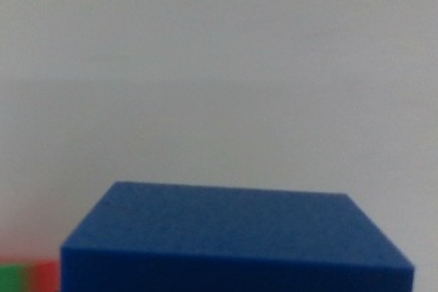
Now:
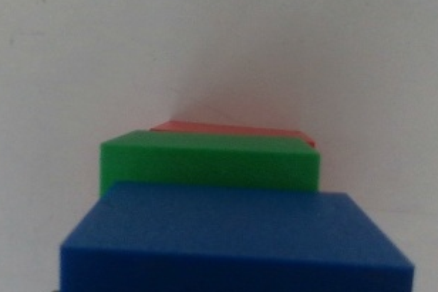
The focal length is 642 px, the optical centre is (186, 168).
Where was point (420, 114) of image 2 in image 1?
hidden
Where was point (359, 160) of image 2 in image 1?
hidden
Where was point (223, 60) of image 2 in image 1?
[26, 197]
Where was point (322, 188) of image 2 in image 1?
hidden
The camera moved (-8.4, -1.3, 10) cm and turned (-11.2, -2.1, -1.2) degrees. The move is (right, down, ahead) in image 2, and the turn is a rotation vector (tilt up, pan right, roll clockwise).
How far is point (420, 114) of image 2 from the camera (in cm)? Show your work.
Match in image 1: hidden, so can't triangulate
Depth ≈ 23.1 cm
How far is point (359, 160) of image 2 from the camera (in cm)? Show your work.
Match in image 1: hidden, so can't triangulate
Depth ≈ 23.4 cm
